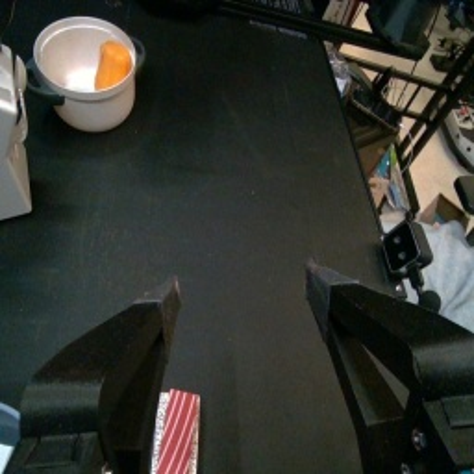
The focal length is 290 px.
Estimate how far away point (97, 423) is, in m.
0.07
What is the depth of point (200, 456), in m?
0.26
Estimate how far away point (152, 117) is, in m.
0.41
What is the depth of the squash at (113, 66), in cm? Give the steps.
True size ≈ 3.9 cm
Endpoints: (99, 64), (130, 69)
Size in the image = √((130 - 99)² + (69 - 64)²) = 31 px
Distance from the camera = focal length × true size / size in the image = 290 × 3.9 / 31 = 36.5 cm
